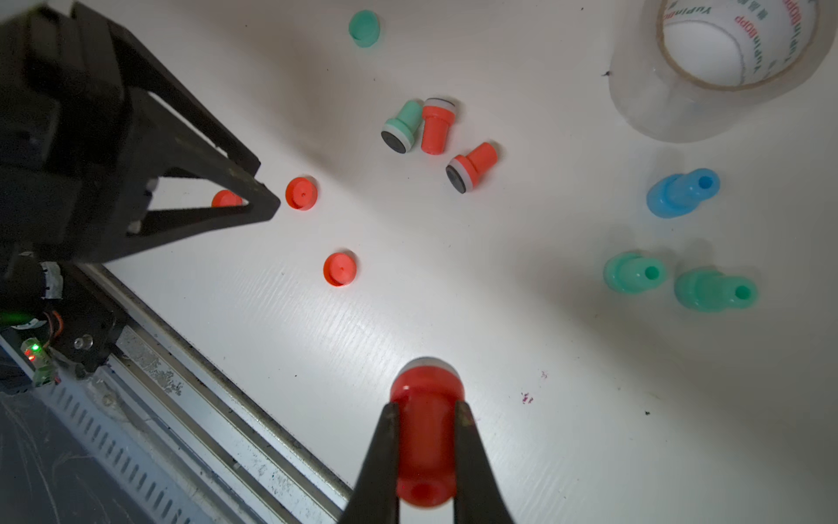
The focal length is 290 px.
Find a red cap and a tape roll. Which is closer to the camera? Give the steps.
Red cap: at (301, 191), depth: about 25.6 cm
Tape roll: at (705, 59), depth: about 20.9 cm
Compare the depths: 20.9 < 25.6
Closer to the camera: tape roll
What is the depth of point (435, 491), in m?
0.068
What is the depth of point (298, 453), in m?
0.244
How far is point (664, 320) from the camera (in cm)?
20.5
